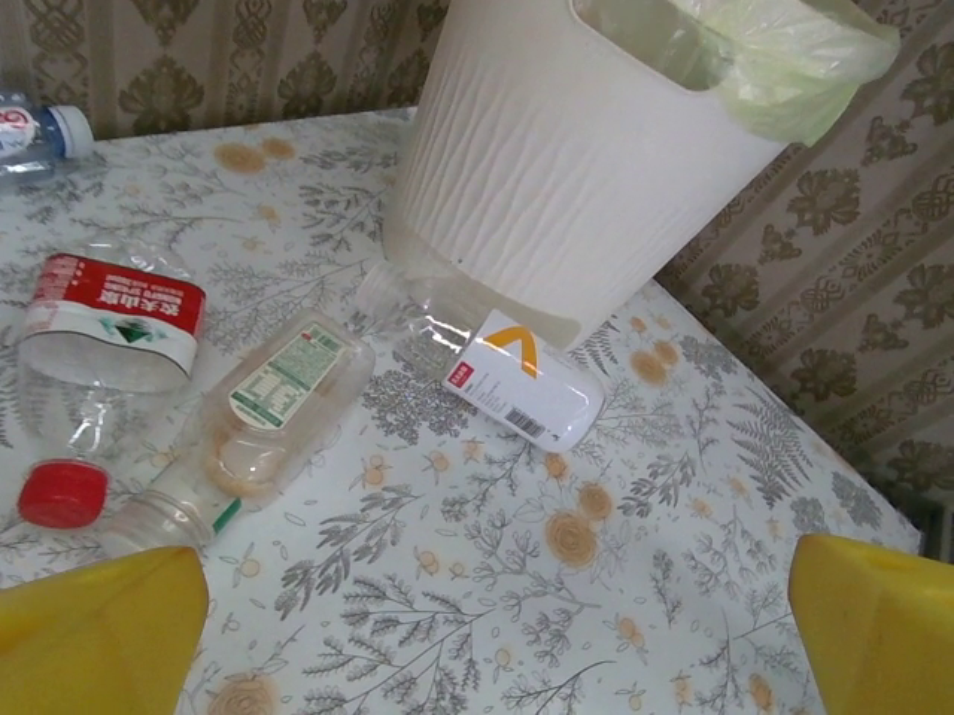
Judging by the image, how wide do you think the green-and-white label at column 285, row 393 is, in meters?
0.029 m.
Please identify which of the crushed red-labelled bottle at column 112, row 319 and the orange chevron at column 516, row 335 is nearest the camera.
The crushed red-labelled bottle.
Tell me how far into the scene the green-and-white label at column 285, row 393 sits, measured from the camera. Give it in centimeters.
30.4 cm.
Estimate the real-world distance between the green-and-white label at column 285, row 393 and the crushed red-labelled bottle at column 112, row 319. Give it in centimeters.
10.4 cm.
